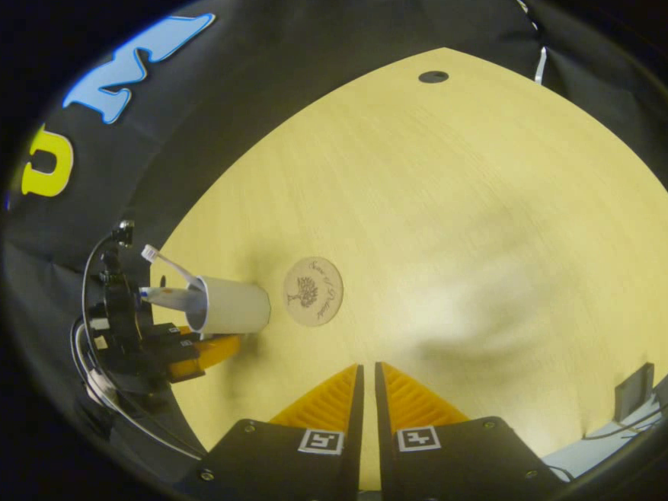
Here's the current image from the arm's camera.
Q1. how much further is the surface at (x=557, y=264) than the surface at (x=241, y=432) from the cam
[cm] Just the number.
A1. 11.8

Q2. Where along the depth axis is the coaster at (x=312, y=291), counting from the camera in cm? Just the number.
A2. 32.4

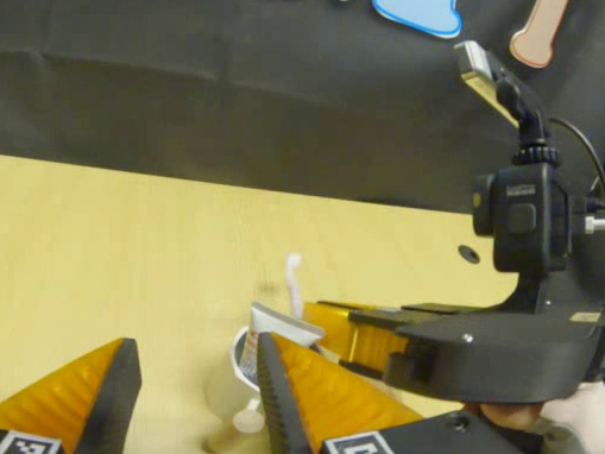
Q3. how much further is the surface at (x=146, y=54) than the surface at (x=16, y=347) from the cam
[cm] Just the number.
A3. 22.6

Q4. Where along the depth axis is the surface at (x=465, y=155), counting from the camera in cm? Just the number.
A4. 79.0

